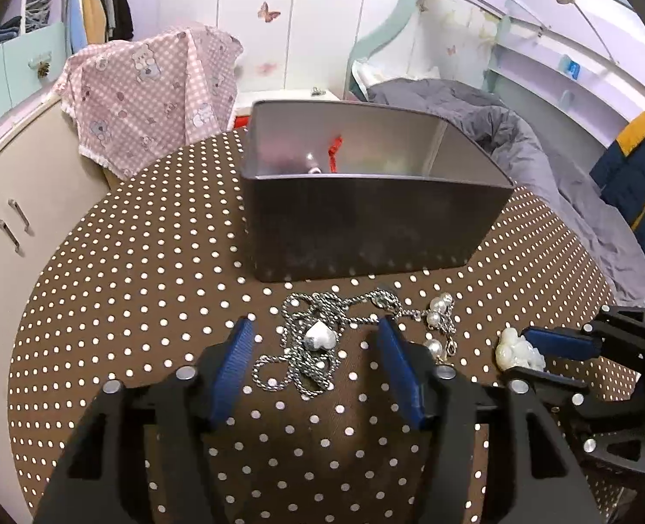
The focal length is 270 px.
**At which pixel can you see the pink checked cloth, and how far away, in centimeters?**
(150, 95), 57.8 centimetres

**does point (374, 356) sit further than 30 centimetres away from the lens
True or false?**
false

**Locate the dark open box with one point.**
(370, 229)

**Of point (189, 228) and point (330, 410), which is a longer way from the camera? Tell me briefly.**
Looks like point (189, 228).

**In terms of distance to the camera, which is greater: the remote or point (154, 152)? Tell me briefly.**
This photo doesn't show any remote.

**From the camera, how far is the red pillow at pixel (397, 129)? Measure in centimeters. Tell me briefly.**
I can't tell, because I don't see any red pillow.

